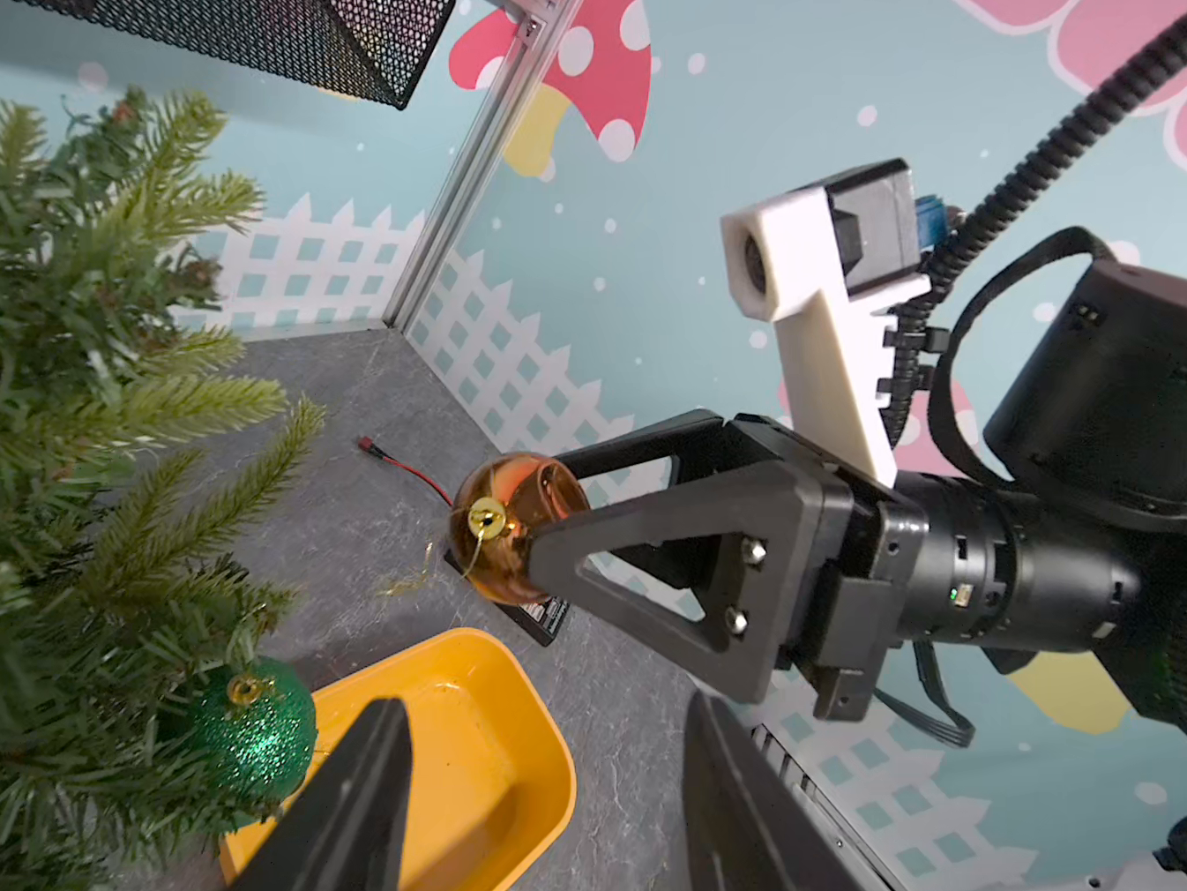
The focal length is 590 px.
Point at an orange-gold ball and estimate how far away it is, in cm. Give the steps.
Pixel: (522, 493)
Endpoints: (479, 592), (543, 456)
Apparent span = √((543 - 479)² + (592 - 456)²) = 150 px
Real span ≈ 4.5 cm
Depth = focal length × real span / apparent span = 590 × 4.5 / 150 = 17.7 cm
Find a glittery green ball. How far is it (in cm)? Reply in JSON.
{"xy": [251, 714], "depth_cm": 21.0}
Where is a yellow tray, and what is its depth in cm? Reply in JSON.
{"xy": [492, 797], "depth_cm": 48.9}
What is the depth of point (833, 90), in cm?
56.6
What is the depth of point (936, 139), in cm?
53.3
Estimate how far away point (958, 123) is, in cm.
52.2
